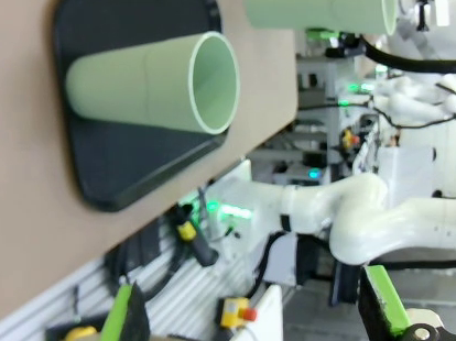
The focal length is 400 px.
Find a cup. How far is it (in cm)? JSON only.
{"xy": [176, 83], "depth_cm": 30.8}
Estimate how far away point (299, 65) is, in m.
2.340
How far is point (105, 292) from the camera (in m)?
0.648
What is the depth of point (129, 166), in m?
0.481
